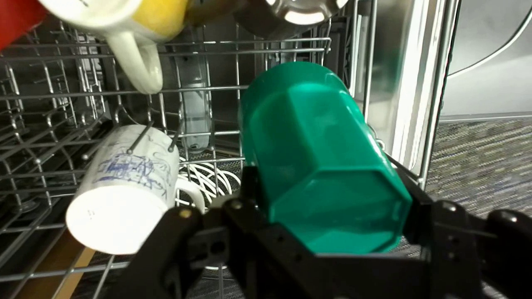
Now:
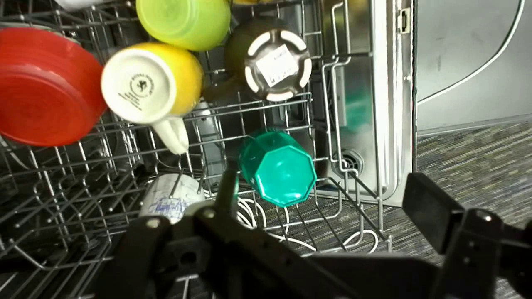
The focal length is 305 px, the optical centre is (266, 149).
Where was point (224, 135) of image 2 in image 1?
[212, 84]
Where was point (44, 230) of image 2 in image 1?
out of view
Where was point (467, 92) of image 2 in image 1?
[469, 82]
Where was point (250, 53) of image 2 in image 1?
out of view
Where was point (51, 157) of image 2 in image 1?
out of view
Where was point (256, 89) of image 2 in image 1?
[271, 2]
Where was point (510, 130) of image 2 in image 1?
[504, 126]
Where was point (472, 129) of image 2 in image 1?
[468, 122]
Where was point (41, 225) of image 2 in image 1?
out of view
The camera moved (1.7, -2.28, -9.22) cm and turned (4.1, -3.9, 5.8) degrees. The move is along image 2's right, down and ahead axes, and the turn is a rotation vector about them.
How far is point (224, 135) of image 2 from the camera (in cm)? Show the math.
Match in image 1: (212, 84)
Lens distortion: small
With the camera's turn undone = (212, 84) rotated by (-4.1, 3.9, -5.8) degrees = (229, 112)
Parallax in y = 112 − 135 = -23 px
Pixels from centre = 112 − 149 = -37 px
Depth = (focal length × move down − pixels from centre × move ahead) ÷ parallax = (305 × (-2.28) − (-37) × (-9.22)) ÷ (-23) = (-695.4 − 341.14) ÷ (-23) = -1036.54 ÷ (-23) = 45.1 cm
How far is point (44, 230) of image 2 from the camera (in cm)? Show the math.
Match in image 1: out of view, so can't triangulate
Depth ≈ 43.1 cm
